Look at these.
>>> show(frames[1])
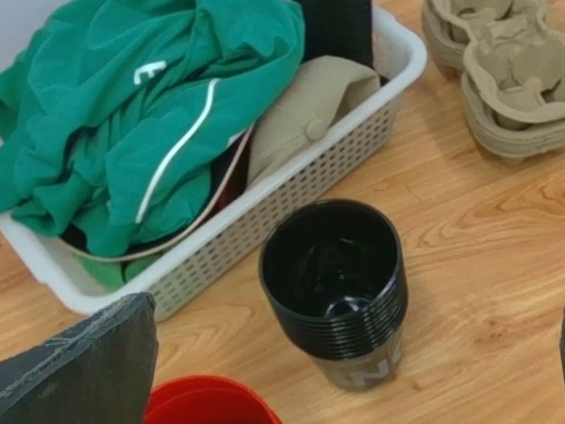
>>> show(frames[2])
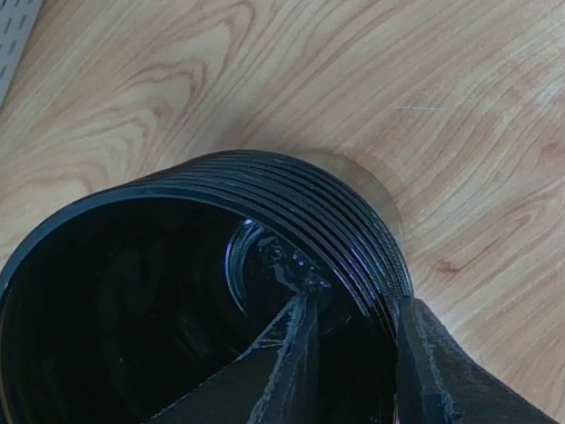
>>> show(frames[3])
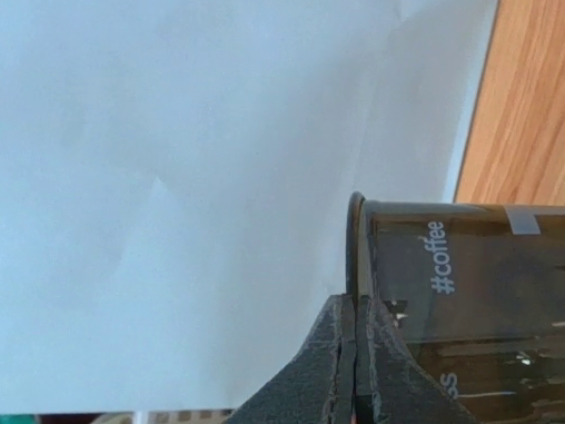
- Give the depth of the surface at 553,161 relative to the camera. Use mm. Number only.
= 274
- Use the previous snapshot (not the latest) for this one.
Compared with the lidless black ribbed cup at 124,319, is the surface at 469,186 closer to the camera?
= Nope
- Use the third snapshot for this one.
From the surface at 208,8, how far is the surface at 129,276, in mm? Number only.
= 102
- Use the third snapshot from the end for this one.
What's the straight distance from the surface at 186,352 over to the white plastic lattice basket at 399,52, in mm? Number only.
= 305
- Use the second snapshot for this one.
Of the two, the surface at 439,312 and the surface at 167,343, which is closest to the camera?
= surface at 167,343
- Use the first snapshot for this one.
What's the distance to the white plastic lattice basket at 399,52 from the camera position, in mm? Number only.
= 605
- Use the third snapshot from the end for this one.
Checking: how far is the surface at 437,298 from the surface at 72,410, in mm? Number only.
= 490
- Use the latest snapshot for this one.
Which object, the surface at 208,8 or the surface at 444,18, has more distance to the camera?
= surface at 444,18
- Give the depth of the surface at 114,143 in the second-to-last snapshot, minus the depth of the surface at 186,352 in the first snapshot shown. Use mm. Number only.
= -295
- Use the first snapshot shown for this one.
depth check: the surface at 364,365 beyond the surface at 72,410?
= Yep
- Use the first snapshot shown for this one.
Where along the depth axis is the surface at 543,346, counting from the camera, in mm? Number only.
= 527
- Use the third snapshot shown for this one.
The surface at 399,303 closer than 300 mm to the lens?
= Yep
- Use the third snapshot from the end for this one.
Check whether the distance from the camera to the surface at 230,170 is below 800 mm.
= Yep
